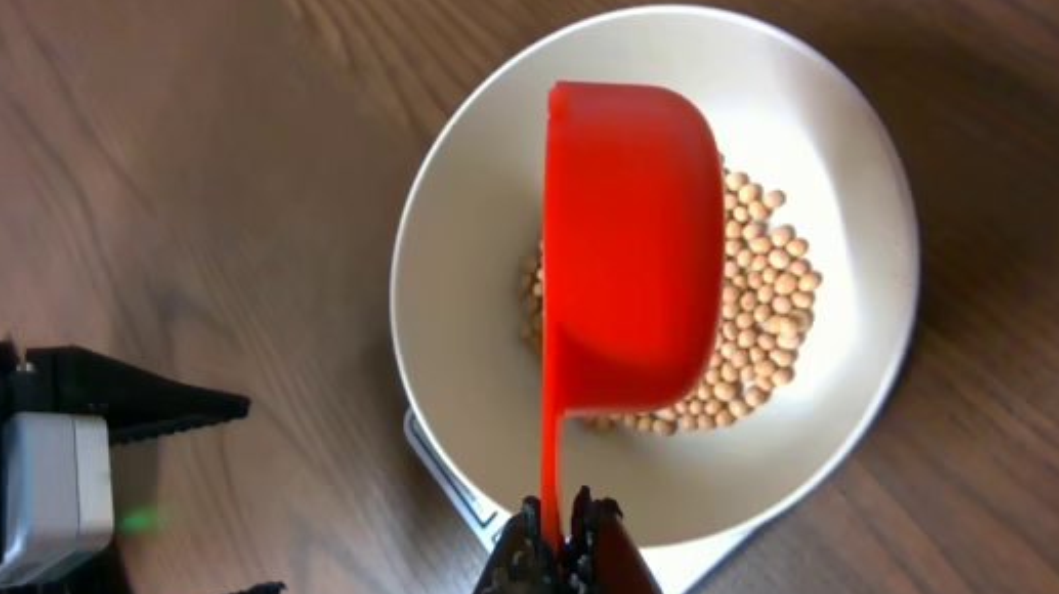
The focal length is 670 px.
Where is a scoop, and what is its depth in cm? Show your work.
Pixel: (636, 175)
Endpoints: (542, 317), (717, 318)
Apparent span = sqrt((717 - 542)**2 + (318 - 317)**2) = 175 px
Physical span ~ 2.6 cm
Distance from the camera = focal length * physical span / apparent span = 670 * 2.6 / 175 = 10.0 cm
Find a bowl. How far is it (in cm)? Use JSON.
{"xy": [699, 484], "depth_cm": 21.9}
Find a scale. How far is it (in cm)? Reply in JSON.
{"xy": [685, 568], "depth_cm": 26.4}
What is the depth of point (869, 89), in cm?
26.8
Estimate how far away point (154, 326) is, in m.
0.471
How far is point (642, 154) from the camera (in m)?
0.098
